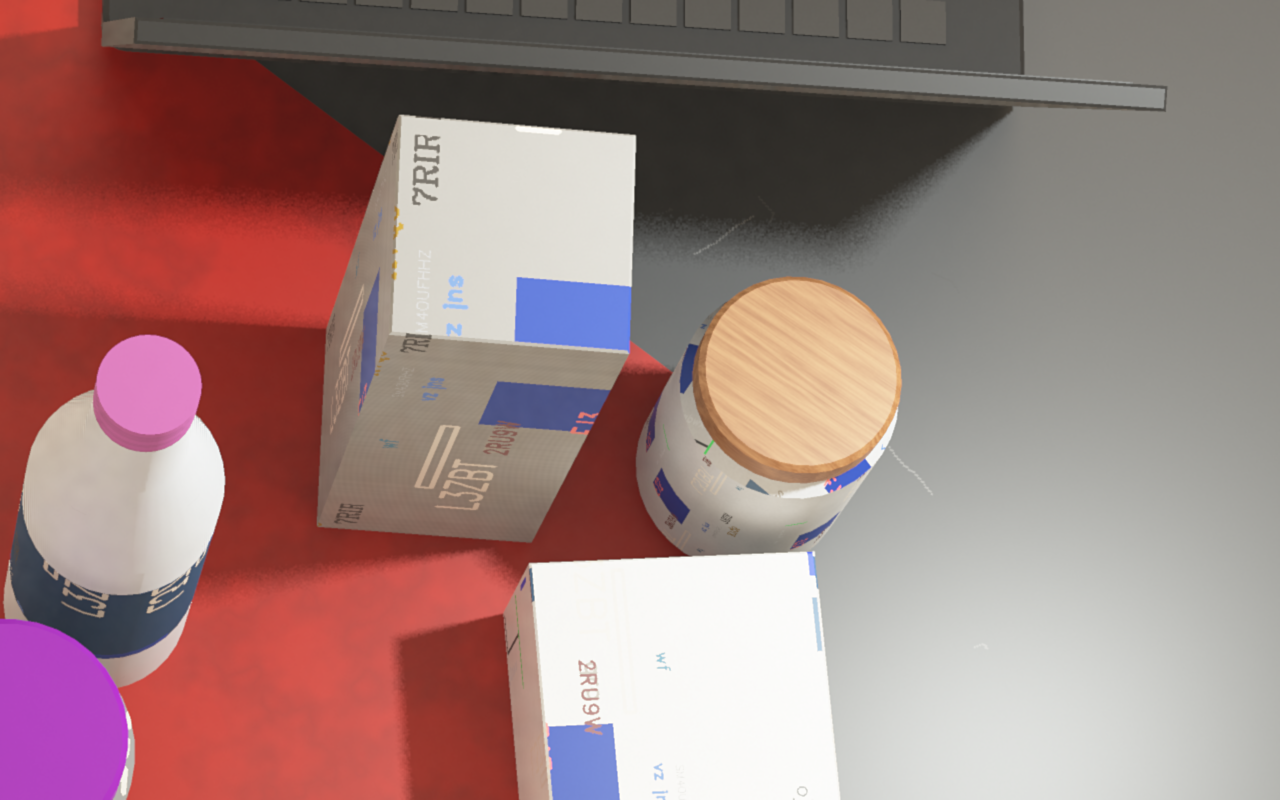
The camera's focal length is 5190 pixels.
**I want to know how far the point at <928, 211> is from the camera. A rough figure will do.**
About 1.8 metres.

**What depth would a depth sensor at the camera report for the bottle @ <119, 510>? A rough figure will do.**
Close to 1.5 metres.

**For this image, determine the depth of the box @ <476, 327>. A rough figure will do.**
1.5 metres, roughly.

**Now find how far the jar @ <769, 420> is from the bottle @ <119, 510>. A rough figure will do.**
Around 0.2 metres, point to point.

**Estimate depth: the jar @ <769, 420>. A rough figure will do.**
Depth: 1.6 metres.

